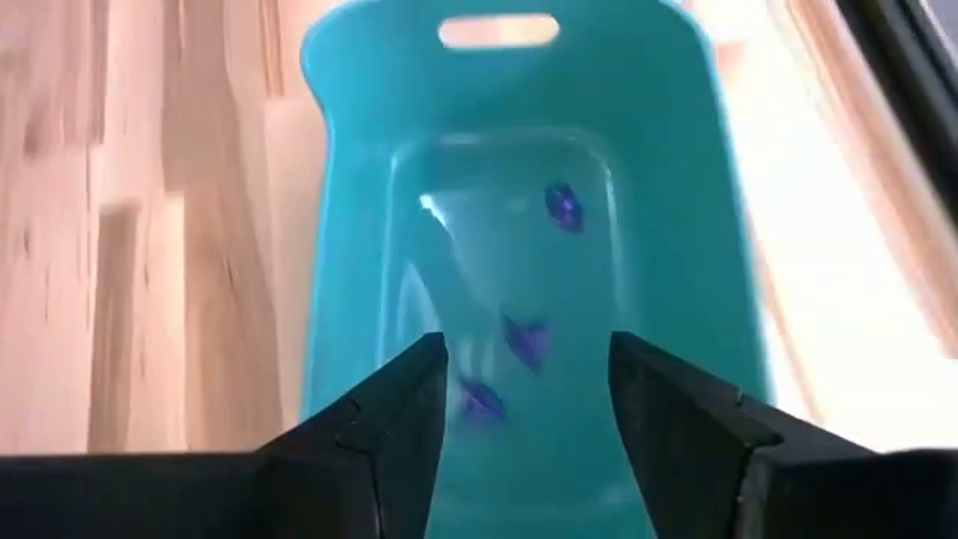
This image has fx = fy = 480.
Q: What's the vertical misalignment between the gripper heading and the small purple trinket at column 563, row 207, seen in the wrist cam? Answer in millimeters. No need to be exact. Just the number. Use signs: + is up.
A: 2
